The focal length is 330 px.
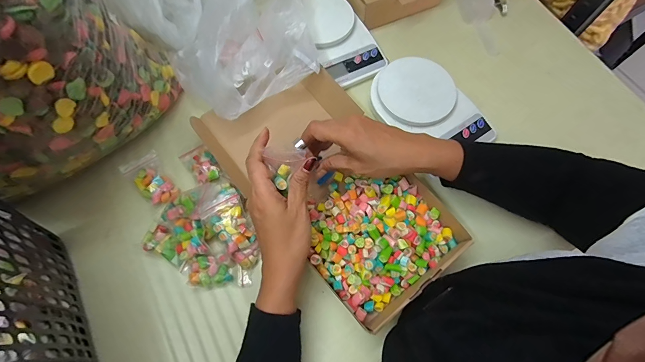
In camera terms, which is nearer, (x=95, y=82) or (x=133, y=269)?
(x=95, y=82)

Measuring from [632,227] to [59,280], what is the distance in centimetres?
53.5

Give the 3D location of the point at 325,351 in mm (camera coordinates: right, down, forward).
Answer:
(4, 198, 382)

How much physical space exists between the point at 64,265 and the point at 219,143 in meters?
0.232

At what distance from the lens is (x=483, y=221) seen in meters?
0.440

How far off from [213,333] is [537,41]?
659mm

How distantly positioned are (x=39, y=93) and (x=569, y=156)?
0.559 m

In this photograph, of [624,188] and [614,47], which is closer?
[624,188]

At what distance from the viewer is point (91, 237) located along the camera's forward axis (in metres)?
0.425

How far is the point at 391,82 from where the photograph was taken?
18.72 inches

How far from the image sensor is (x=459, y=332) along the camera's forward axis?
26.7 centimetres

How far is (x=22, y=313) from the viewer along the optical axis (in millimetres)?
269

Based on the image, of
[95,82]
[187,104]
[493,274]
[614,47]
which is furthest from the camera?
[614,47]

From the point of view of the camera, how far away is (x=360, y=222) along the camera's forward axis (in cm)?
39.5

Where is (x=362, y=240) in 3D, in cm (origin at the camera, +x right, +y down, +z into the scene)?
(4.6, 6.9, 37.8)

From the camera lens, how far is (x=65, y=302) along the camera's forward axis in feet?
1.127

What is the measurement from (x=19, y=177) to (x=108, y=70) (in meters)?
0.149

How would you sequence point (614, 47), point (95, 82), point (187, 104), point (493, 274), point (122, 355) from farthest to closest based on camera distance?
1. point (614, 47)
2. point (187, 104)
3. point (122, 355)
4. point (95, 82)
5. point (493, 274)

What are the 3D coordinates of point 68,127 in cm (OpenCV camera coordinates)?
(-25.4, -5.3, 32.8)

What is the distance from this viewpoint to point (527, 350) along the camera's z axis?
220 millimetres

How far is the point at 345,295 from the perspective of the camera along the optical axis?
0.380 metres

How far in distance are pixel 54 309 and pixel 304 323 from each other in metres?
0.252
